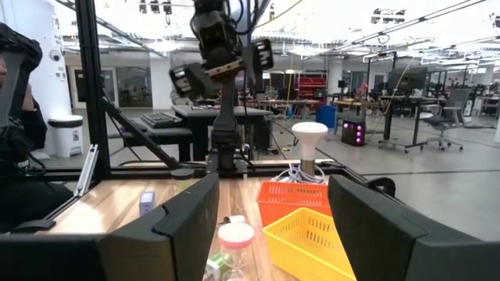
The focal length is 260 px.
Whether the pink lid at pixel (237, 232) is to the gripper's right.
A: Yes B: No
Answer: B
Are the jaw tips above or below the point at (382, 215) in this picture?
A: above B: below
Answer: A
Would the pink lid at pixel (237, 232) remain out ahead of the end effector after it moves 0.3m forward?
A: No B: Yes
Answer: A
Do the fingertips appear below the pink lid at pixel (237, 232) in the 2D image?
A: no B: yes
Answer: A
